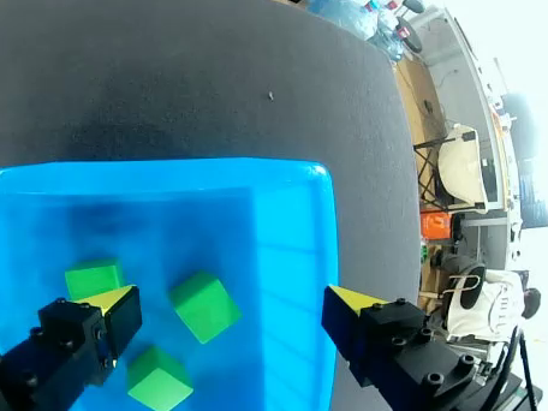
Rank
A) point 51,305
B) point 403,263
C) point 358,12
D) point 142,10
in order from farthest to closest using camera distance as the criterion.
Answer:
point 358,12 → point 403,263 → point 142,10 → point 51,305

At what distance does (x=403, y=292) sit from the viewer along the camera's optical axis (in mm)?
275

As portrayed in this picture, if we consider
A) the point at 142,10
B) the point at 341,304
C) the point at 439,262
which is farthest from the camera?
the point at 439,262

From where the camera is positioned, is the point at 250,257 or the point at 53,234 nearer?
the point at 53,234

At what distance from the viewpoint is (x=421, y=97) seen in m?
1.926

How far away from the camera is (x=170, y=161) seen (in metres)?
0.086

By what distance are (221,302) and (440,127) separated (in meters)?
2.756

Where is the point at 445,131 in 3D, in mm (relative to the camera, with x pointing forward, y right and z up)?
(2163, 1842, 753)

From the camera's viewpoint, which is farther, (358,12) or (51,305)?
(358,12)

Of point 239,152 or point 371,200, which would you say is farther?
point 371,200

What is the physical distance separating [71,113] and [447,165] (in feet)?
5.412

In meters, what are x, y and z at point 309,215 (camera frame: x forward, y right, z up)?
(0.127, 0.018, -0.005)

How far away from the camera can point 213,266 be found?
6.28 inches

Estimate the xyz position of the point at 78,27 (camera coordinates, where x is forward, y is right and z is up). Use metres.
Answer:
(0.116, -0.147, 0.143)

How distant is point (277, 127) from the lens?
197mm

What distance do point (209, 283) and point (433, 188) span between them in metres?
2.084

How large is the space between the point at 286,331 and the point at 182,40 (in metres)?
0.225

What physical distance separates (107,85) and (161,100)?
0.138 ft

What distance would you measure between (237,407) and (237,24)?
33.3cm

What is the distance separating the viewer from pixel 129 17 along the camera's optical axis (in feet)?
0.452

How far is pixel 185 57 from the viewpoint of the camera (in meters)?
0.162

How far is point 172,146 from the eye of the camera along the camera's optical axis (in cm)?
15.6

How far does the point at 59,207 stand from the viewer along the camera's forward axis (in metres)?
0.112
